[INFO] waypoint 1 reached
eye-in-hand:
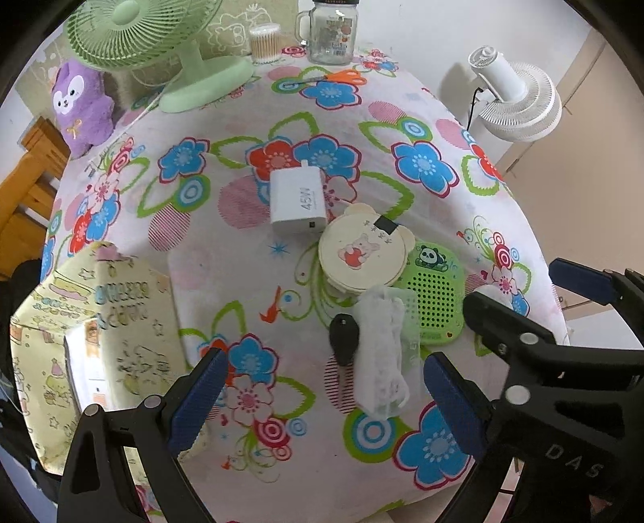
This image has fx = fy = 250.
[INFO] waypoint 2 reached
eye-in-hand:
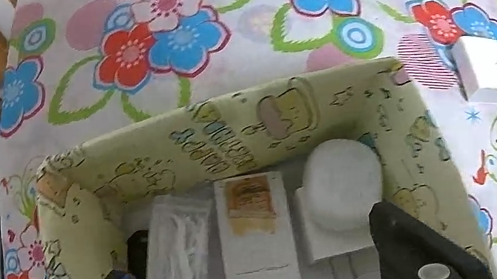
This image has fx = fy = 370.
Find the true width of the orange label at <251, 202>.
28 millimeters.
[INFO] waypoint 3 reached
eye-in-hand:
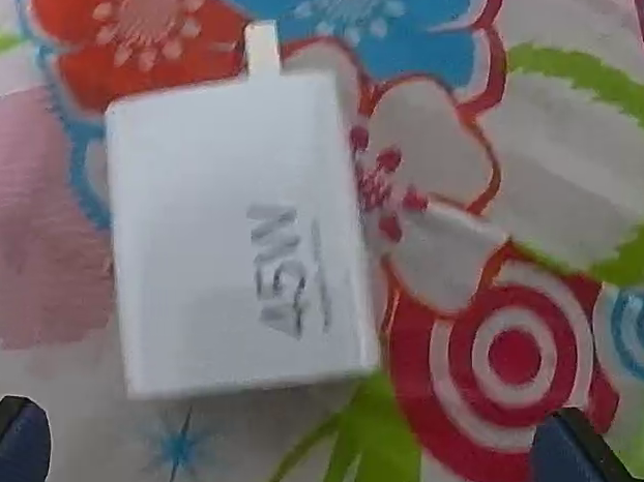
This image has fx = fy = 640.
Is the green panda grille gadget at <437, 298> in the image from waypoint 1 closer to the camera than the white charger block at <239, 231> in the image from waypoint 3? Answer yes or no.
No.
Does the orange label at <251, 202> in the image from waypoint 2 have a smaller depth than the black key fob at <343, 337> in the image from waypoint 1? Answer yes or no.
No.
